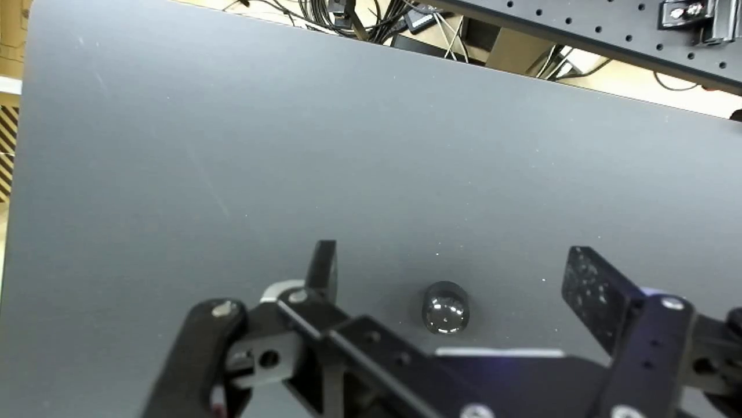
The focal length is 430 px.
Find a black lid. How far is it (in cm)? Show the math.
Position in the image: (445, 309)
Opposite edges: (445, 281), (445, 334)
Size in pixels = 334 - 281 = 53 px
Actual size ≈ 6.0 cm
Depth = focal length * actual size / size in pixels = 430 * 6.0 / 53 = 48.7 cm
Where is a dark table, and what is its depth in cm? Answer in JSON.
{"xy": [174, 145], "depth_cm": 52.9}
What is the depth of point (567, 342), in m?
0.482
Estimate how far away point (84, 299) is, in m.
0.578
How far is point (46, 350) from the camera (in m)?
0.599
